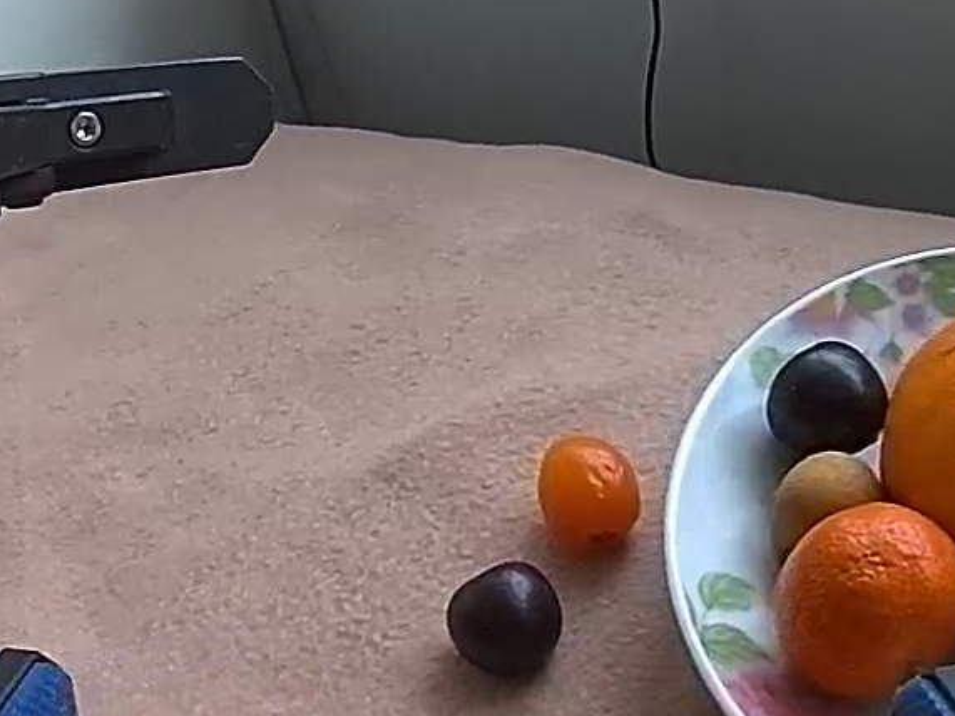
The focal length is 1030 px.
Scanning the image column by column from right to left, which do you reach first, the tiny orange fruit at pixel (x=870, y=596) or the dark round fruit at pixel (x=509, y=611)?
the tiny orange fruit
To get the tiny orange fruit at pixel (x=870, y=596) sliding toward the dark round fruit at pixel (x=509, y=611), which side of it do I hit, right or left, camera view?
right
